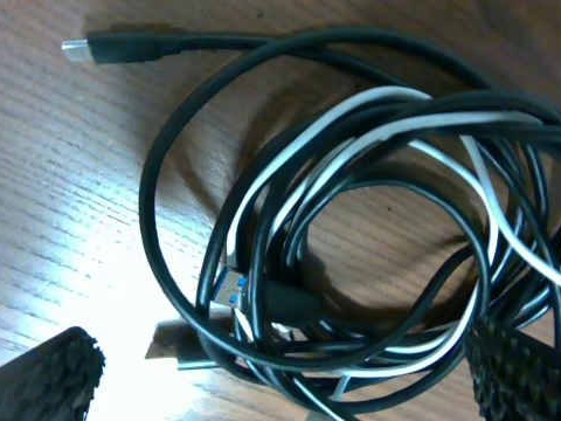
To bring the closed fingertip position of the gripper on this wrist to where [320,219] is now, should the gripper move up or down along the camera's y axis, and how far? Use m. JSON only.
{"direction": "up", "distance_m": 0.031}

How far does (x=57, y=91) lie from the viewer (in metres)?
0.118

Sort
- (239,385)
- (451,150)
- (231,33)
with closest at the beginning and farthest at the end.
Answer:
(231,33), (451,150), (239,385)

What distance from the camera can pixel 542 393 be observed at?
0.066 metres

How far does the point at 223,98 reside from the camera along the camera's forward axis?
0.407 feet

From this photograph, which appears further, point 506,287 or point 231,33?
point 506,287

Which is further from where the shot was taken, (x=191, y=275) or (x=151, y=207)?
(x=191, y=275)

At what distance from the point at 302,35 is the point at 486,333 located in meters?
0.098

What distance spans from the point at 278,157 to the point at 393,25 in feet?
0.190

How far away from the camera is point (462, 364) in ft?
0.304

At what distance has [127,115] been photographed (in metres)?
0.123

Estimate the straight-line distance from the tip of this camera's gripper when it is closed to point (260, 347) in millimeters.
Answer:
37

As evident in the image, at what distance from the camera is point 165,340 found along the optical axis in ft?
0.502

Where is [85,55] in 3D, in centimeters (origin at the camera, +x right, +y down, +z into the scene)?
(-6.0, -4.7, 11.5)

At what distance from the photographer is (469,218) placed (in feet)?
0.486

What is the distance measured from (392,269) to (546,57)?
0.304 feet

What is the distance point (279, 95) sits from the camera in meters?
0.126

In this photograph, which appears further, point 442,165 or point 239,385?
point 239,385

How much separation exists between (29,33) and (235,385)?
5.94 inches

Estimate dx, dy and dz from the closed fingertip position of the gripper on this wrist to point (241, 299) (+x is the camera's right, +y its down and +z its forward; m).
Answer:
(-0.012, -0.003, 0.036)

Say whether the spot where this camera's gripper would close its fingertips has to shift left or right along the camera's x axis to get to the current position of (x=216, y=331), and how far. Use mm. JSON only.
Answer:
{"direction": "left", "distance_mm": 20}

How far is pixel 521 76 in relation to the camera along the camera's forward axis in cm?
13.2

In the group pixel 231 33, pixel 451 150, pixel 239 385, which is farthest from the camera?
pixel 239 385

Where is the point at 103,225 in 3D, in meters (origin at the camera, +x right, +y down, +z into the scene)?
(-0.063, 0.005, 0.135)

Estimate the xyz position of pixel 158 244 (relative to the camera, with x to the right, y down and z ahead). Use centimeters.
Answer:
(-4.1, 1.2, 12.8)

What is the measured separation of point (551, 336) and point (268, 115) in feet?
0.539
